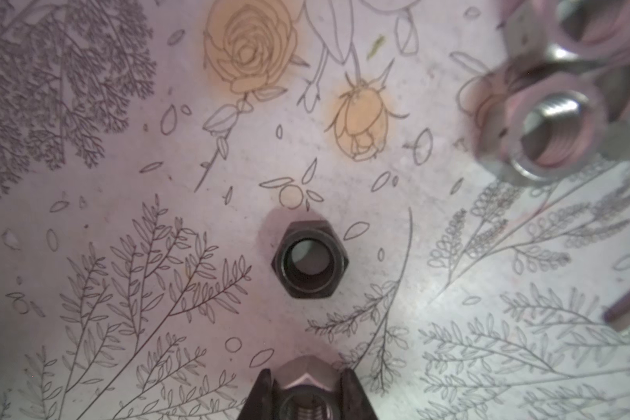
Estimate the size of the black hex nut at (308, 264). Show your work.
Real size ≈ 2.2 cm
Edges: (293, 297), (328, 223)
Apparent size = √((328 - 293)² + (297 - 223)²) = 82 px
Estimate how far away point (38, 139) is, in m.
0.082
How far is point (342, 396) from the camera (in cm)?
8.0
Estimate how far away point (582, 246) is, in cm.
7.8
